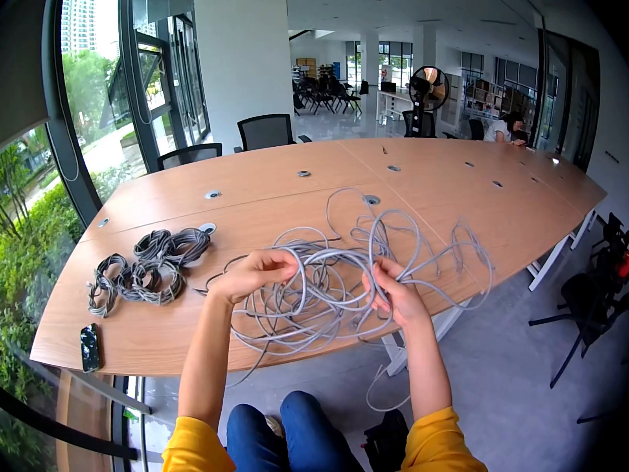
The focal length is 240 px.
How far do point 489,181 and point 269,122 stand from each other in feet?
5.640

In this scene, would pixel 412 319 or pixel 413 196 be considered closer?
pixel 412 319

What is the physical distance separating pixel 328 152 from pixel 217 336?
1142mm

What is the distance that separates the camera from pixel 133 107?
152.0cm

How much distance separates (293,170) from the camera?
108.6 centimetres

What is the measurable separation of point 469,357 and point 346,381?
687 mm

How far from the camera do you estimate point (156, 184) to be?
3.548 ft

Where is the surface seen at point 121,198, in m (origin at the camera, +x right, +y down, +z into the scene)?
(-1.024, -0.202, 0.976)

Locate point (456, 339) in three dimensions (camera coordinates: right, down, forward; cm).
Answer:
(82.7, 59.1, 113.4)

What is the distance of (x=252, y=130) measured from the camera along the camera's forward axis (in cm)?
183.7

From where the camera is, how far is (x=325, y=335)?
0.402 metres

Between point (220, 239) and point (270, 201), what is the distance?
0.826 ft

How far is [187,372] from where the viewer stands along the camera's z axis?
10.23 inches

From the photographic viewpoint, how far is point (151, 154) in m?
1.809

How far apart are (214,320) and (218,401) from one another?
0.131m

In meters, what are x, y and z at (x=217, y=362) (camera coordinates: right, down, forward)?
(-0.133, 0.176, 0.285)

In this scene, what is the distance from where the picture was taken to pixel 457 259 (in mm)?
604

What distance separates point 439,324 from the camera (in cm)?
71.6

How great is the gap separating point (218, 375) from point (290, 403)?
36.9 centimetres
